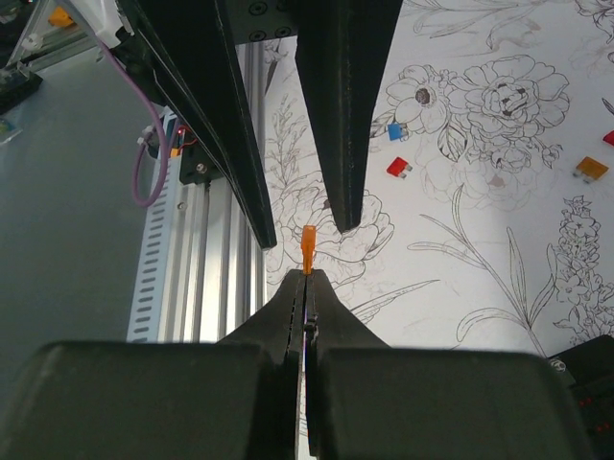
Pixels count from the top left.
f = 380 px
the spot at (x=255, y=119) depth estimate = 18.9 inches
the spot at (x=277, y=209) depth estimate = 15.9 inches
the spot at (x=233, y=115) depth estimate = 3.9 inches
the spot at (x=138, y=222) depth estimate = 18.2 inches
